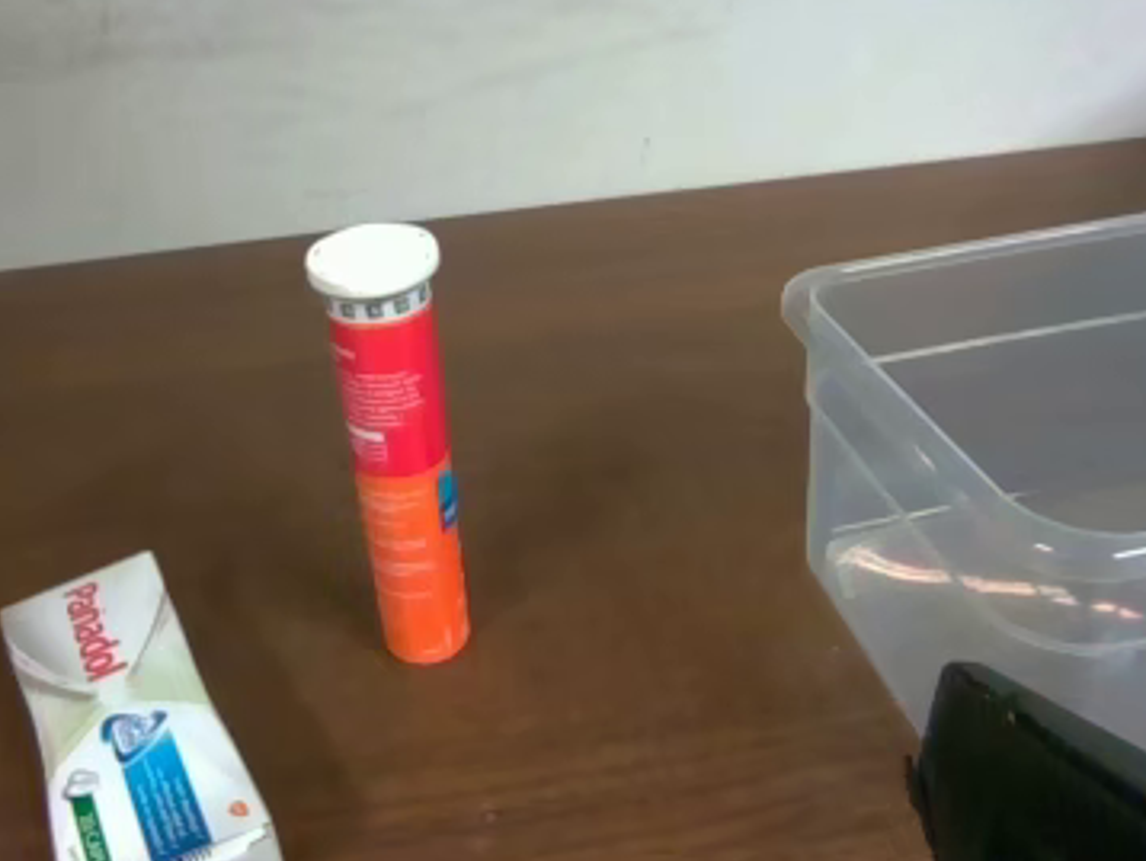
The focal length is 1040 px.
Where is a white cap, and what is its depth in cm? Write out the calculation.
Pixel: (372, 260)
Edges: (305, 262), (436, 262)
Span in the image = 436 - 305 = 131 px
Real span ≈ 3.4 cm
Distance = focal length × real span / span in the image = 1040 × 3.4 / 131 = 27.0 cm
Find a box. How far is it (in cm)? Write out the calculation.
Pixel: (158, 817)
Edges: (45, 782), (221, 723)
Span in the image = √((221 - 45)² + (782 - 723)²) = 186 px
Real span ≈ 4.6 cm
Distance = focal length × real span / span in the image = 1040 × 4.6 / 186 = 25.7 cm
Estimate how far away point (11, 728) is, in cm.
32.1
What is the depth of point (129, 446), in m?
0.454
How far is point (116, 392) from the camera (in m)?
0.497
